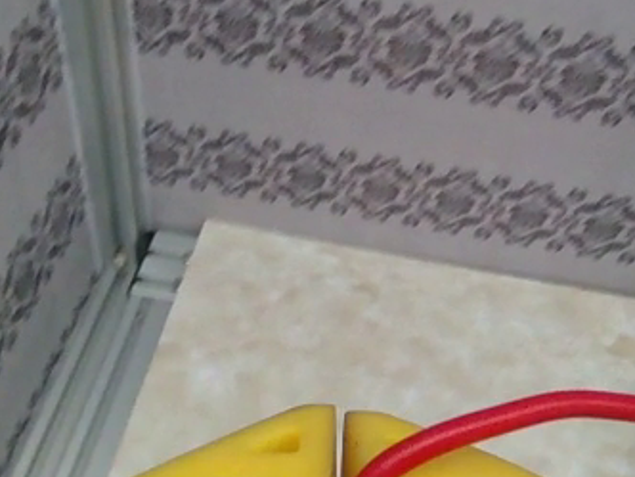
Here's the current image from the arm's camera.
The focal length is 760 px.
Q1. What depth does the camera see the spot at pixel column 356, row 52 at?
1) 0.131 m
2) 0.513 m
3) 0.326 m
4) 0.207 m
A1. 2) 0.513 m

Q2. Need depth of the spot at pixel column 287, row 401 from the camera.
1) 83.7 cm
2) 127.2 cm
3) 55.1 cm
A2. 3) 55.1 cm

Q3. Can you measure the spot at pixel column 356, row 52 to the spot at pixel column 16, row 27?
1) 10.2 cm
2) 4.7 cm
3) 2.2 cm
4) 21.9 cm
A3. 4) 21.9 cm

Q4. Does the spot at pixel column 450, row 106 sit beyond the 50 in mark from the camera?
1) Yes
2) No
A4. 2) No

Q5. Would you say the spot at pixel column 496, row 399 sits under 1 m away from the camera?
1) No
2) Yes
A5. 2) Yes

